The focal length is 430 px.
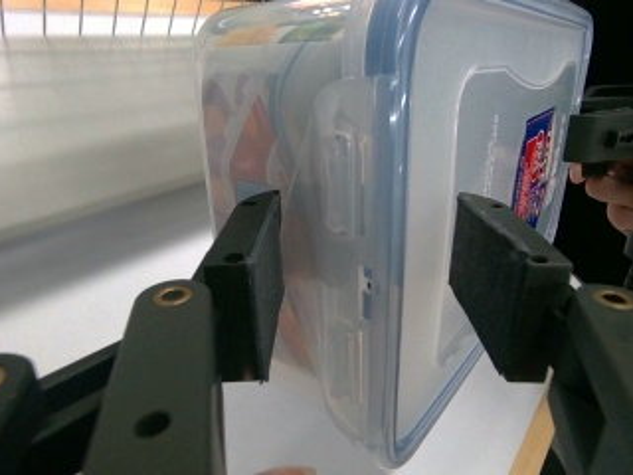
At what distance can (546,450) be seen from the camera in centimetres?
32.5

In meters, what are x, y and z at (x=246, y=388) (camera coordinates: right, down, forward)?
(-0.040, 0.087, 0.248)

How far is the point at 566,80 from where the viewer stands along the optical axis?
8.16 inches

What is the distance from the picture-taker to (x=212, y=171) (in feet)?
0.499

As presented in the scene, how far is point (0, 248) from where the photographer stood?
23.7 cm

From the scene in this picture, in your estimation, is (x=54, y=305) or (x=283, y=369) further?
(x=54, y=305)

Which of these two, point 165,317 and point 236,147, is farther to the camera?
point 236,147

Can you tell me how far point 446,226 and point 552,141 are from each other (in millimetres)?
121

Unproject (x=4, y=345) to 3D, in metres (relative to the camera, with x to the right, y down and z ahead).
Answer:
(-0.147, 0.051, 0.210)

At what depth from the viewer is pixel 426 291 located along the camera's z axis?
126mm

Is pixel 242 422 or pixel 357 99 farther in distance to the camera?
pixel 242 422

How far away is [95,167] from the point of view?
291 millimetres

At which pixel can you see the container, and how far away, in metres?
[453,119], 0.122 metres

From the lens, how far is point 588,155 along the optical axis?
201mm

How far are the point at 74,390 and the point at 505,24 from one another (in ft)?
0.509

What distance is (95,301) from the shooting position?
0.794ft

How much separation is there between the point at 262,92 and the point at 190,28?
383 millimetres

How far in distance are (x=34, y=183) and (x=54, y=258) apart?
52mm
